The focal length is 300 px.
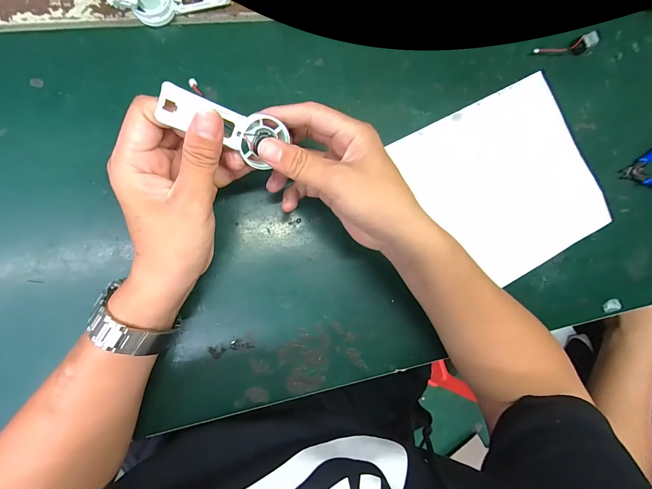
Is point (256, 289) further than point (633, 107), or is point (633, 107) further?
point (633, 107)

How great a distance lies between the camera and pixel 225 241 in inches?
12.25

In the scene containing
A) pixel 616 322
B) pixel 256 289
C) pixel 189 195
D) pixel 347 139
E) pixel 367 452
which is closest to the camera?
pixel 189 195

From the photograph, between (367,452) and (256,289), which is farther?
(256,289)

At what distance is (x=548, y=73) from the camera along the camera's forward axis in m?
0.380

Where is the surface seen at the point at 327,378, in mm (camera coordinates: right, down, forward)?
(1, 143, 323)

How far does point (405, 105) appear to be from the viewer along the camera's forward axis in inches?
13.70

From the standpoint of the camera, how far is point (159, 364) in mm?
295

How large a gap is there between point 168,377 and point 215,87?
29.6 cm

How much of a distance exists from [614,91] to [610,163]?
0.094 m

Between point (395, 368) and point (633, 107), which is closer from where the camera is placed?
point (395, 368)

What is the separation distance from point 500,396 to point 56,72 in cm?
52.4

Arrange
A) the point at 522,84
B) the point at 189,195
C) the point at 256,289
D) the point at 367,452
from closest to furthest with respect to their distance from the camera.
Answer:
the point at 189,195 < the point at 367,452 < the point at 256,289 < the point at 522,84

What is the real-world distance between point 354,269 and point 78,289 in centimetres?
27.2

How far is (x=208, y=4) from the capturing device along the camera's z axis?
1.009 feet

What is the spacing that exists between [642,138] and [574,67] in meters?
0.136

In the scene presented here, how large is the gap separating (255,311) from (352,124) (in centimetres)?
20.4

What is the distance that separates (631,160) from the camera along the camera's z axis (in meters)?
0.394

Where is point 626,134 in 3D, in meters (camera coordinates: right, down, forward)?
(0.395, -0.144, 0.398)

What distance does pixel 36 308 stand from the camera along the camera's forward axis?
284mm

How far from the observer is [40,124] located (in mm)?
282

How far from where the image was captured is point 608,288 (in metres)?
0.387

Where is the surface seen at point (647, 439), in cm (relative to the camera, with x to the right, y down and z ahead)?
(39.7, 24.1, 37.4)
